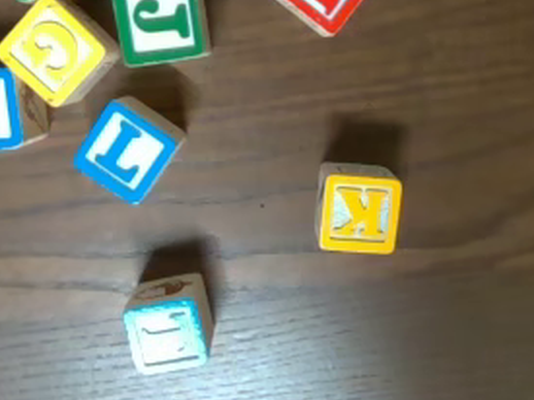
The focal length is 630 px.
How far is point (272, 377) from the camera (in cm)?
29.5
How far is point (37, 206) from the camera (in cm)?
27.4
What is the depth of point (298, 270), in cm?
28.4
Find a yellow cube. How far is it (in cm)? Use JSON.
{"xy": [59, 53], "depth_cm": 23.1}
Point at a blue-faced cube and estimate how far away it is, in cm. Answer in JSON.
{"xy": [167, 315], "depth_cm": 25.4}
